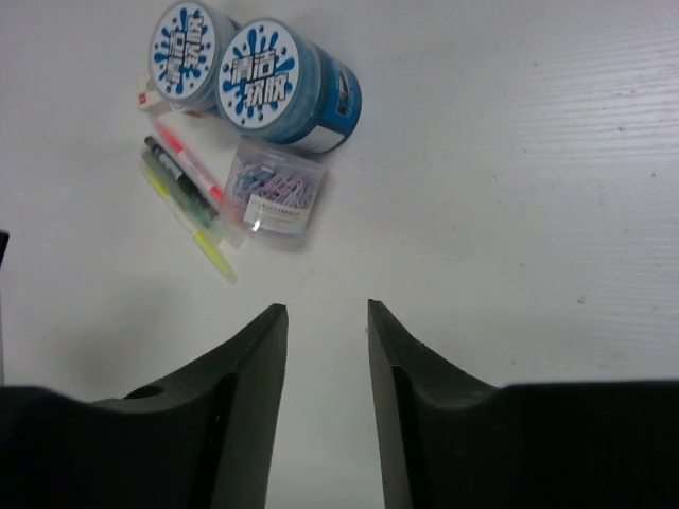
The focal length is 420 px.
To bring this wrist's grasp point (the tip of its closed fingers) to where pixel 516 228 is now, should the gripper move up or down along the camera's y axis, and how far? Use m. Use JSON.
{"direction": "up", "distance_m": 0.036}

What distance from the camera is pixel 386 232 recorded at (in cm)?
27.3

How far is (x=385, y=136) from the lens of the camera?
0.883ft

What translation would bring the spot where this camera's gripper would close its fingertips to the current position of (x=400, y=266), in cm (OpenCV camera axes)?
(4.3, -1.3, 12.1)

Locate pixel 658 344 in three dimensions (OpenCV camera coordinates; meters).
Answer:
(0.159, 0.043, 0.207)

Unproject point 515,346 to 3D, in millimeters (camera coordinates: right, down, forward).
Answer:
(100, 51, 240)

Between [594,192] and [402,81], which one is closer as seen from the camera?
[594,192]

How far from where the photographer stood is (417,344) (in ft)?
0.34

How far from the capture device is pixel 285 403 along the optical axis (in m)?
0.11

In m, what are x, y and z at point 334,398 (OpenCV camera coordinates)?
(-0.005, 0.101, 0.301)

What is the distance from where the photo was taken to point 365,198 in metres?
0.28

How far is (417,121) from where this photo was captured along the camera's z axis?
0.26 meters

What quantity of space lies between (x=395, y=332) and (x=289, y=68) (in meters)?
0.17

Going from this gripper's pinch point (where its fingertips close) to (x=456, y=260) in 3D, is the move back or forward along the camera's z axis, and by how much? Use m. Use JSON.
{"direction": "forward", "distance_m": 0.104}

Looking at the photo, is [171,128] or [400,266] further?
[171,128]

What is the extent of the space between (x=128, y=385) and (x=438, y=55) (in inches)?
15.92

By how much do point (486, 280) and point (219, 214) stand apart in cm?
21.0

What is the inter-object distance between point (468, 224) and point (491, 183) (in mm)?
26

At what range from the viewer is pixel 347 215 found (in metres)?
0.29

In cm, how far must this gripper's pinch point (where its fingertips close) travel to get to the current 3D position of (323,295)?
15.1

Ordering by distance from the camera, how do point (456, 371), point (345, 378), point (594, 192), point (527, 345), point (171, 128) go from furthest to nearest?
point (171, 128) > point (345, 378) > point (527, 345) > point (594, 192) > point (456, 371)

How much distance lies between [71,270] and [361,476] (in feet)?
1.23

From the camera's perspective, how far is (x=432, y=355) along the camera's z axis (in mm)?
96

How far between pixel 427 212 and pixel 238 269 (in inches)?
6.31

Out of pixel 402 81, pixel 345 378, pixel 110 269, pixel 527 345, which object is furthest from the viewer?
pixel 110 269

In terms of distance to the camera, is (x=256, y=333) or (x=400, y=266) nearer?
(x=256, y=333)

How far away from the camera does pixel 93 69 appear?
1.353 feet
